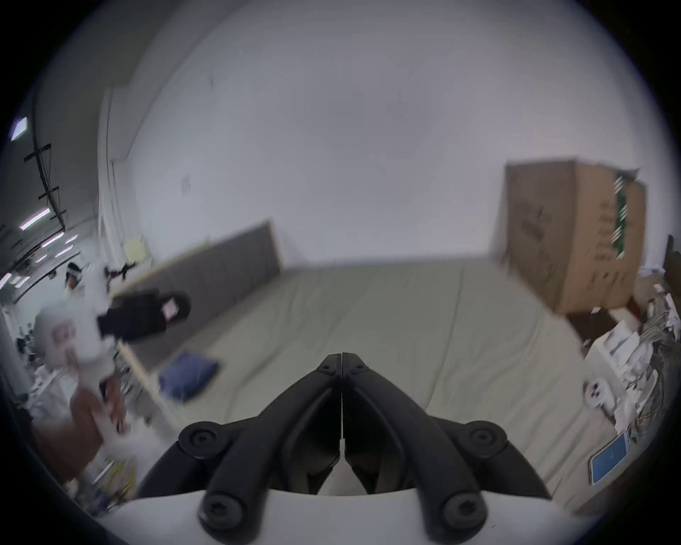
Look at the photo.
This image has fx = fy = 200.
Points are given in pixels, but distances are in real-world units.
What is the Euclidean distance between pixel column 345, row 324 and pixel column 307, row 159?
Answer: 1.02 meters
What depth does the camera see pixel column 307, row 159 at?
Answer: 1.14 meters
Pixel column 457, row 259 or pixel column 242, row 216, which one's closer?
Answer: pixel column 457, row 259
